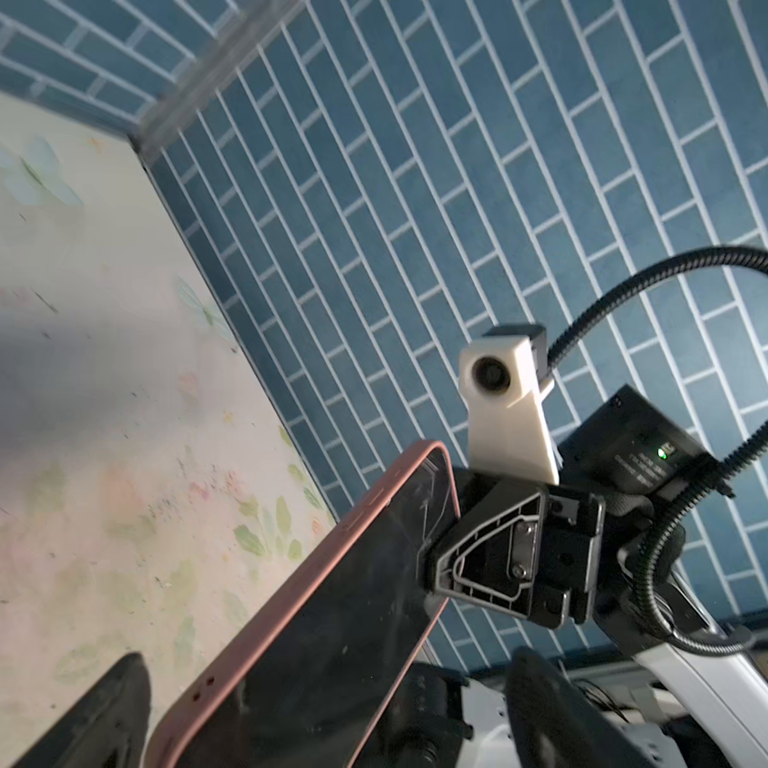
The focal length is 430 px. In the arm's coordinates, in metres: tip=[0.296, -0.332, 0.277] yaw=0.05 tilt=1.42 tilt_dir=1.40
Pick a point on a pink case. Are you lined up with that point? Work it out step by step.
Pink case: pixel (259, 639)
Going straight down, the gripper lands at: (227, 698)
Gap right in the image ≈ 0.003 m
Gap up in the image ≈ 0.013 m
Image right, in the arm's axes = (cos(yaw), sin(yaw)) = (cos(0.05), sin(0.05)) = (0.999, 0.050)
Image up, in the arm's axes = (-sin(yaw), cos(yaw)) = (-0.050, 0.999)
Move = gap right × image right + gap up × image up = 0.003 × (0.999, 0.050) + 0.013 × (-0.050, 0.999) = (0.002, 0.013) m
Goal = tip + move = (0.296, -0.332) + (0.002, 0.013) = (0.298, -0.319) m
Length of the move = √(0.002² + 0.013²) = 0.013 m
Lined up (within 0.02 m)? 0.013 < 0.02, so yes
